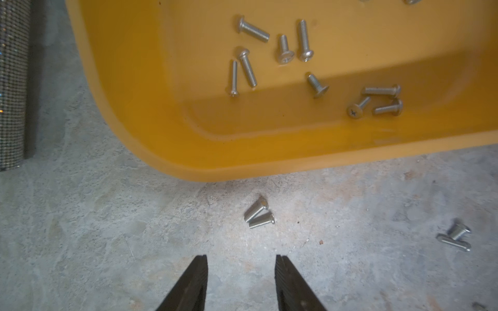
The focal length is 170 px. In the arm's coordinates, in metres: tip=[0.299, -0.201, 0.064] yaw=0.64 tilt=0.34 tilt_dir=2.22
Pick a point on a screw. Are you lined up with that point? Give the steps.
Screw: at (246, 27)
Spot straight below the gripper: (243, 217)
Error right in the picture ≈ 0.002 m
Error up in the picture ≈ 0.132 m
Picture right, in the arm's axes = (cos(yaw), sin(yaw)) = (cos(0.64), sin(0.64)) = (0.802, 0.597)
Picture up, in the arm's axes = (-sin(yaw), cos(yaw)) = (-0.597, 0.802)
Move = error right * picture right + error up * picture up = 0.002 * (0.802, 0.597) + 0.132 * (-0.597, 0.802) = (-0.077, 0.107) m
Goal = tip + move = (0.299, -0.201) + (-0.077, 0.107) = (0.222, -0.094) m
Distance to move = sqrt((-0.077)^2 + 0.107^2) = 0.132 m
Lined up (within 0.02 m)? 0.132 >= 0.02, so no
